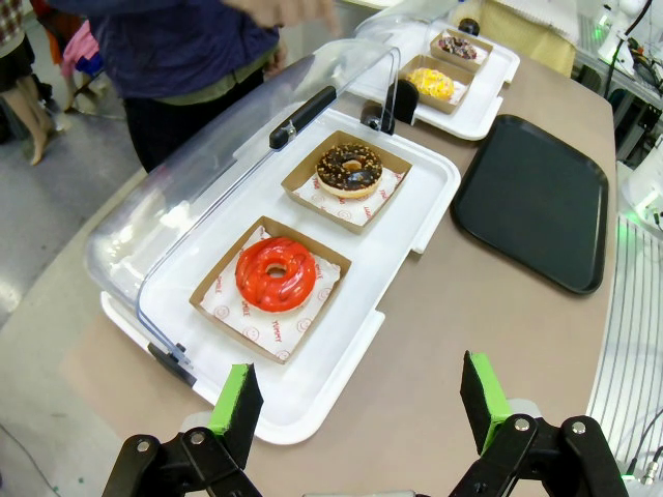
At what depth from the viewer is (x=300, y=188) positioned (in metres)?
0.520

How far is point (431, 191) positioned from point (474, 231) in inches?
3.49

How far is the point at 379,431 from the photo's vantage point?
37.0 cm

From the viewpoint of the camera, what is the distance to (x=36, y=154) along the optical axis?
1639 millimetres

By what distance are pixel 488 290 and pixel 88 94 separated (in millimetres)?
2763

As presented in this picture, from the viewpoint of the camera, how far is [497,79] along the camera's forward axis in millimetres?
727

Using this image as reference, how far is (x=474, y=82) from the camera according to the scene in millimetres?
708

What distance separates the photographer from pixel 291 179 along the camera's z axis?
500 mm

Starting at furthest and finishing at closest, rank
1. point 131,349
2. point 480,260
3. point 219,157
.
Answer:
point 480,260, point 131,349, point 219,157

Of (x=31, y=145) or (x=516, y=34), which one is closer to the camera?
(x=516, y=34)

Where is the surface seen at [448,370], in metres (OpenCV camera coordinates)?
(0.126, 0.118, 0.409)

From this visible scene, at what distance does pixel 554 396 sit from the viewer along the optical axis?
39.4cm

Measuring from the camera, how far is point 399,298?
452 millimetres

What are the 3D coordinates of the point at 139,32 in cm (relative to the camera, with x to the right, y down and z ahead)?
(-29.5, -34.8, 42.0)

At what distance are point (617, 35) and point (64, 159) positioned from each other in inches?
115.71

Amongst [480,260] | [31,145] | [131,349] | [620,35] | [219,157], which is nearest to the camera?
[219,157]

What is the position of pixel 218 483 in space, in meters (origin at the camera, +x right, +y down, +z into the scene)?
(-0.030, 0.054, 0.080)

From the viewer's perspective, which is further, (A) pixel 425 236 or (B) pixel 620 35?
(B) pixel 620 35

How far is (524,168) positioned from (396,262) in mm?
330

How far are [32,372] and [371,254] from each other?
1497 mm

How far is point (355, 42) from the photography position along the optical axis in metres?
0.424

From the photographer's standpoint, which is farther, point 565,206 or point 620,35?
point 620,35

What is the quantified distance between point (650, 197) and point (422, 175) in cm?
67.9
